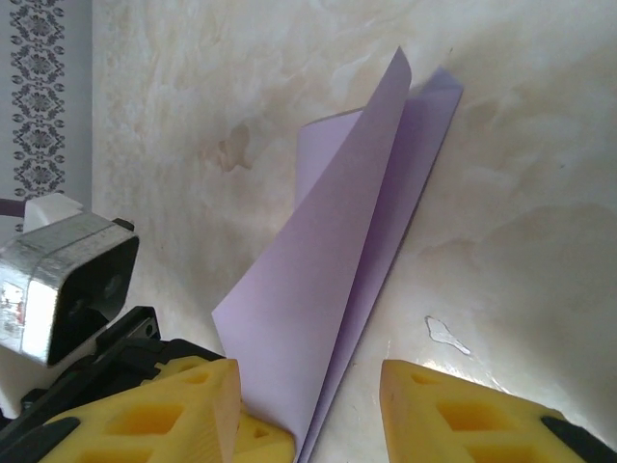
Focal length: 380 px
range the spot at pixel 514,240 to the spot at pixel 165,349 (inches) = 5.8
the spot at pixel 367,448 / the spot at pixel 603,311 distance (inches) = 3.9
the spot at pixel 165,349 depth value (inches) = 6.8
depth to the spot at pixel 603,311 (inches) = 3.4
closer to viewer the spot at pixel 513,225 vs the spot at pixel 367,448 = spot at pixel 513,225
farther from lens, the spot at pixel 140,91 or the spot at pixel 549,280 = spot at pixel 140,91
